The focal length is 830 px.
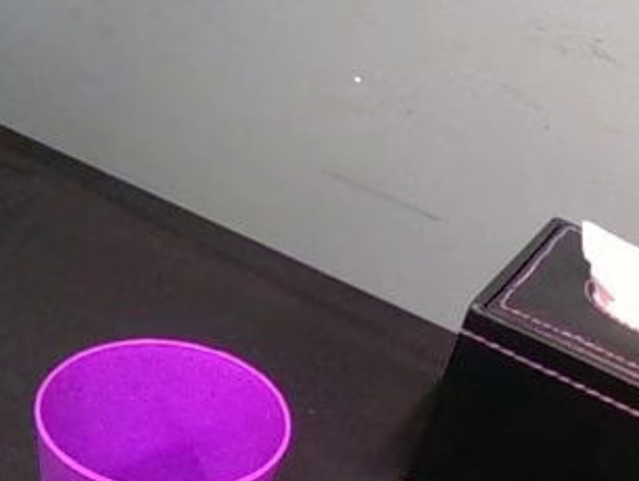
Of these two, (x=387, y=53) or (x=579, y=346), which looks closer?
(x=579, y=346)

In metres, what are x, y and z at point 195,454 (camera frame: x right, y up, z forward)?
(-0.038, -0.067, 0.260)

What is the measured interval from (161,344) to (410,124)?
49.3cm

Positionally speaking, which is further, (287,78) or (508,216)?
(287,78)

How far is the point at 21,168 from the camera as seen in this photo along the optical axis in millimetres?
510

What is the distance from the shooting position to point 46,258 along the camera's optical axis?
43.1 centimetres

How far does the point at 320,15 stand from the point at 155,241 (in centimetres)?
32.9

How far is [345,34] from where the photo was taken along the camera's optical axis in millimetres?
714

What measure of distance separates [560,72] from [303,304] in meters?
0.32

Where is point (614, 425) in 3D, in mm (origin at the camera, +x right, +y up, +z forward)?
(100, -63, 265)

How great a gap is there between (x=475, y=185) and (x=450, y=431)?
0.42m

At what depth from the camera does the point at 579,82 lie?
24.68 inches

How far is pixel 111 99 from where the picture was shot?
2.795ft

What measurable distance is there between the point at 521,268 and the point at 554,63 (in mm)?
364

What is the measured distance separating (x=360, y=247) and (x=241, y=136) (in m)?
0.15

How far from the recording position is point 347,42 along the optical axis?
715 mm

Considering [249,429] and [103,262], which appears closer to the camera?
[249,429]

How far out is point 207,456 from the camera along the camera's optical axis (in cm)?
25.9

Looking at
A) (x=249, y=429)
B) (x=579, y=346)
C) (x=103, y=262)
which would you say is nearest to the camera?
(x=249, y=429)

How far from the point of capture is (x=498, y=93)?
662 millimetres

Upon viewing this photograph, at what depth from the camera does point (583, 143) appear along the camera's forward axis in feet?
2.09

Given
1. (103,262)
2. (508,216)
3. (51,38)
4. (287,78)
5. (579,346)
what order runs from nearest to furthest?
(579,346), (103,262), (508,216), (287,78), (51,38)

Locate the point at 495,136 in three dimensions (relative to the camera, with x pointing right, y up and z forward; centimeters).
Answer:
(14.5, 8.5, 67.3)
